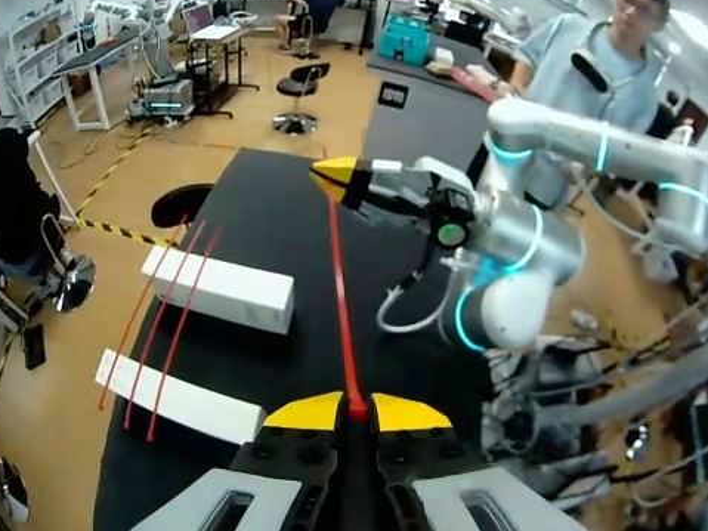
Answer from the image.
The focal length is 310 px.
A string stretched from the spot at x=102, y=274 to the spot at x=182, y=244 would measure 4 feet.
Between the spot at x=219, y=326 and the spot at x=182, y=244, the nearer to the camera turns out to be the spot at x=219, y=326.
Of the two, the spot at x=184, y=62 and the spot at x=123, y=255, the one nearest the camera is the spot at x=123, y=255.
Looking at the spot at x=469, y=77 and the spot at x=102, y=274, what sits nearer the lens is the spot at x=102, y=274.
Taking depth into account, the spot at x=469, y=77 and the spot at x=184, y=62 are 9 feet apart.
